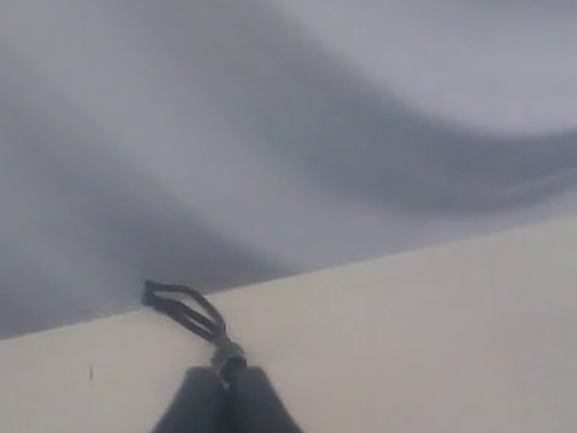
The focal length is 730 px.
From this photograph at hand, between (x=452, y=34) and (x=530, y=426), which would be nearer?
(x=530, y=426)

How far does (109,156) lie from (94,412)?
38.0cm

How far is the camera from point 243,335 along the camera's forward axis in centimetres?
68.7

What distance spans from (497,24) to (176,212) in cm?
45.6

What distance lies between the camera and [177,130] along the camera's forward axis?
0.895m

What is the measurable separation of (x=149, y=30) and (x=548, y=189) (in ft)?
1.985

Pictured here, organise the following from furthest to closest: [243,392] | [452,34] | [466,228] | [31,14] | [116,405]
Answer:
[466,228] > [452,34] > [31,14] > [116,405] > [243,392]

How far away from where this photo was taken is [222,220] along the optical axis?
3.213 ft

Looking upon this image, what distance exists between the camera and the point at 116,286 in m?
0.960

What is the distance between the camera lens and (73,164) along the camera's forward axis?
34.06 inches

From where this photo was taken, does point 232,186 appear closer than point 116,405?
No

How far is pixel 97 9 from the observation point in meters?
0.787

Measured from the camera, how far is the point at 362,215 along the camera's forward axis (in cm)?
102.7

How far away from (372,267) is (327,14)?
0.988ft

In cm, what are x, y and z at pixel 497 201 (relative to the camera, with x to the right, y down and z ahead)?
(29.2, -2.0, 106.2)

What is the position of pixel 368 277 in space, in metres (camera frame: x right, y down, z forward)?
(0.086, 0.066, 0.798)

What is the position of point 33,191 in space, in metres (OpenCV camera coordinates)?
(-0.306, -0.031, 0.861)

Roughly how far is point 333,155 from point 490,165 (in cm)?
21.5

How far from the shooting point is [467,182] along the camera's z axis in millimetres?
1029

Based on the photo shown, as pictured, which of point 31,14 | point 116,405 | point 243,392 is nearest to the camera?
point 243,392

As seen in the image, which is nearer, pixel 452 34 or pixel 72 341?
pixel 72 341

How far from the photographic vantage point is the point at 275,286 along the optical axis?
2.532 feet

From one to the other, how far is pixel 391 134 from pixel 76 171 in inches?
15.83
